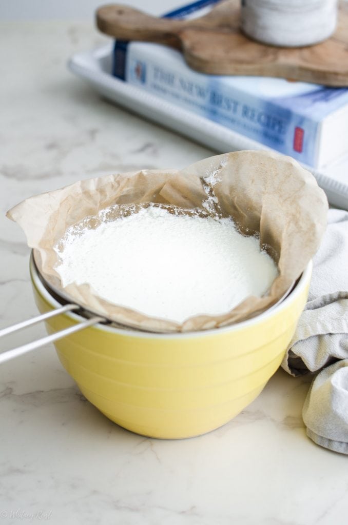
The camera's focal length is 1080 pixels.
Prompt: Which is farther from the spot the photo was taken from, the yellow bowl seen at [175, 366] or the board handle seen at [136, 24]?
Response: Checking the yellow bowl seen at [175, 366] against the board handle seen at [136, 24], the farther from the camera turns out to be the board handle.

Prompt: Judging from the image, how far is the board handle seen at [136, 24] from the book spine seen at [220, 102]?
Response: Taking depth into account, the board handle seen at [136, 24] and the book spine seen at [220, 102] are 17 cm apart.

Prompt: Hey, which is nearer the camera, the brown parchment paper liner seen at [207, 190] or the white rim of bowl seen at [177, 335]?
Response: Out of the brown parchment paper liner seen at [207, 190] and the white rim of bowl seen at [177, 335], closest to the camera is the white rim of bowl.

